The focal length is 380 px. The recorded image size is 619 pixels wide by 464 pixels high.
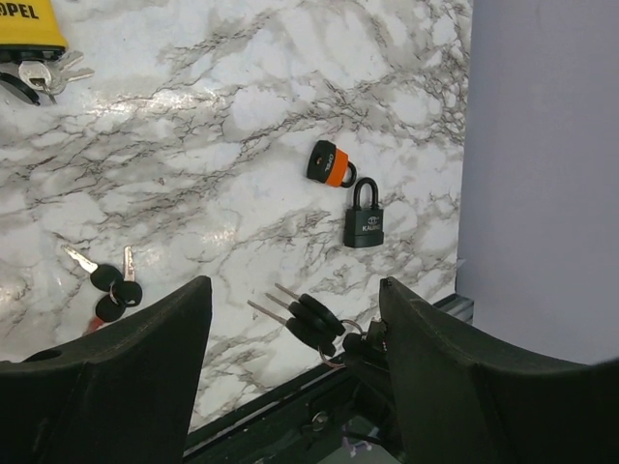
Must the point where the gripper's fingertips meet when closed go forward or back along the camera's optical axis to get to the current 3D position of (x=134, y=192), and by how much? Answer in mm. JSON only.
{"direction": "forward", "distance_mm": 178}

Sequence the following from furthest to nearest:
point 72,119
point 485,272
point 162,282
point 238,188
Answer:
point 485,272 → point 238,188 → point 162,282 → point 72,119

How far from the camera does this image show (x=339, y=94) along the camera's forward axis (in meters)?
0.444

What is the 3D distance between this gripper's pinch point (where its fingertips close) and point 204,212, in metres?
0.247

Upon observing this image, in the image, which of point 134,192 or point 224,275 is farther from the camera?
point 224,275

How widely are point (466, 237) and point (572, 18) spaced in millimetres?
365

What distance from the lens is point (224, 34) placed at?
0.347m

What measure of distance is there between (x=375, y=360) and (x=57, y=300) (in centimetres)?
27.8

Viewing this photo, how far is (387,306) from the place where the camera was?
0.130 meters

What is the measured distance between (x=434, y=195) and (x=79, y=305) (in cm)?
50.1

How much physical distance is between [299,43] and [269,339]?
33.5cm

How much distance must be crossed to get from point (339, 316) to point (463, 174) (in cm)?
36.2

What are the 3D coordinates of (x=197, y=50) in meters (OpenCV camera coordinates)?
(-0.102, -0.166, 0.335)

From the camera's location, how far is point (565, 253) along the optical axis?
0.587 m

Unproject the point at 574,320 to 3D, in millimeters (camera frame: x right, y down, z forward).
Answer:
(420, 134, 599)

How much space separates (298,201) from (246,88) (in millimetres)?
134

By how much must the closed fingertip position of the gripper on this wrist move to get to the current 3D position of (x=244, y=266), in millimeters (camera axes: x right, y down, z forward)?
(-67, 13, 263)

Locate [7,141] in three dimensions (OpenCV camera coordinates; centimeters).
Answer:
(-21.8, -6.8, 26.8)

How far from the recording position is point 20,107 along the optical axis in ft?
0.882

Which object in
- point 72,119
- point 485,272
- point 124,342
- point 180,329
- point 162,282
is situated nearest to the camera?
point 124,342

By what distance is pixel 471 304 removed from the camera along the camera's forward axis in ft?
2.434

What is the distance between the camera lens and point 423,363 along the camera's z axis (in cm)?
8.9

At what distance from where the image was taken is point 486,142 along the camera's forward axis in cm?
64.0

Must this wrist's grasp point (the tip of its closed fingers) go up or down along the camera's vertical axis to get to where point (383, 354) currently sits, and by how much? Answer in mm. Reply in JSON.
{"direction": "down", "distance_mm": 31}

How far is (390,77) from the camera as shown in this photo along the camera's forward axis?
1.606 feet

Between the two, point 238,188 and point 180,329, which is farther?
point 238,188
